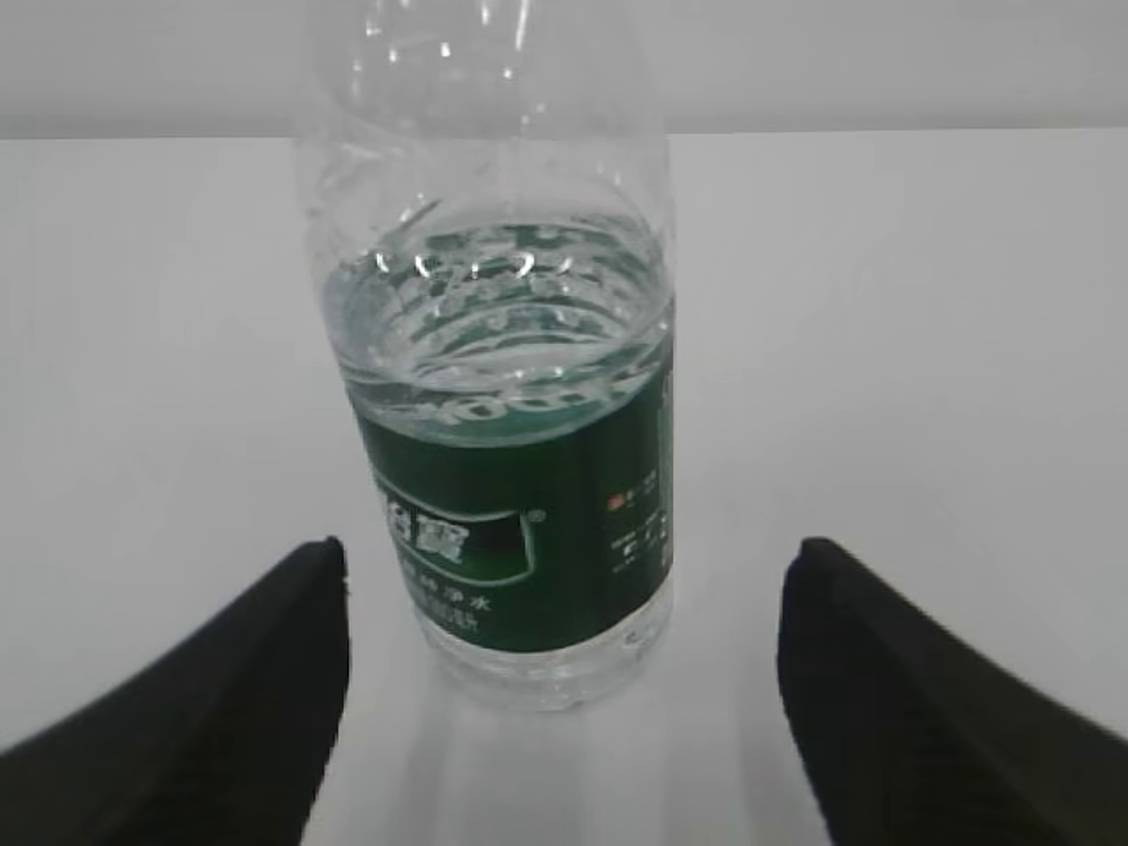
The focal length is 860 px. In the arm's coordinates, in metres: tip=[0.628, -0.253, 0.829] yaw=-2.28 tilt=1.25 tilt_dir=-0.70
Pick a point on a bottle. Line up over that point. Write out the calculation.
Bottle: at (483, 171)
Going straight down, the gripper lands at: (572, 796)
Error right in the image: about -0.032 m
Error up in the image: about 0.285 m
Image right, in the arm's axes = (cos(yaw), sin(yaw)) = (cos(-2.28), sin(-2.28)) = (-0.651, -0.759)
Image up, in the arm's axes = (-sin(yaw), cos(yaw)) = (0.759, -0.651)
Move = error right * image right + error up * image up = -0.032 * (-0.651, -0.759) + 0.285 * (0.759, -0.651) = (0.237, -0.161) m
Target = tip + move = (0.628, -0.253) + (0.237, -0.161) = (0.865, -0.414) m
Length of the move = sqrt(0.237^2 + (-0.161)^2) = 0.287 m
Lined up before the move (within 0.02 m)? 0.287 >= 0.02, so no
